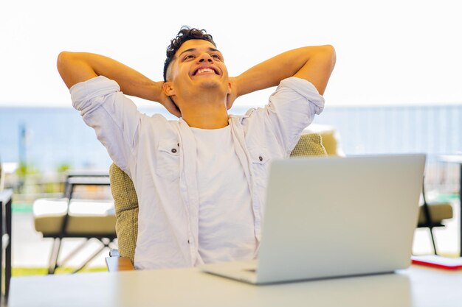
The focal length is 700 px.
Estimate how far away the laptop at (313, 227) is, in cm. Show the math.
Opposite edges: (202, 266), (411, 258)
Physical span ≈ 34.8 cm
Span in the image = √((411 - 202)² + (266 - 258)²) = 209 px
Distance from the camera = focal length · physical span / span in the image = 700 · 34.8 / 209 = 116.6 cm
